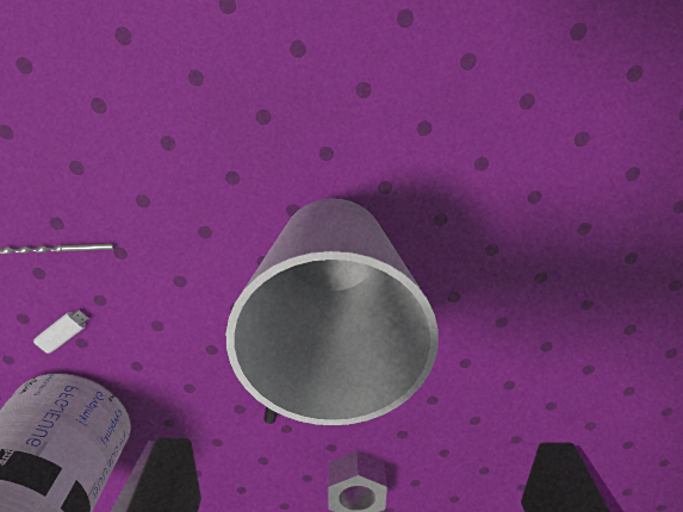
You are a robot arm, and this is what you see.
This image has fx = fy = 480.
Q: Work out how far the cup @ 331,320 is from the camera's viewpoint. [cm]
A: Estimated at 24.9 cm.
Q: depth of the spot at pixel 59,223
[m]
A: It's about 0.254 m away.
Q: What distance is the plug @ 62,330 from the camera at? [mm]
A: 277 mm from the camera.
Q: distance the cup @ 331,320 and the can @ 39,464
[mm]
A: About 163 mm, straight-line.
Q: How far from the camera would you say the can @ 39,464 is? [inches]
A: Close to 9.4 in.
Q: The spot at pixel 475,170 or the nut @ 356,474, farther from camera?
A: The nut @ 356,474 is the farther one.
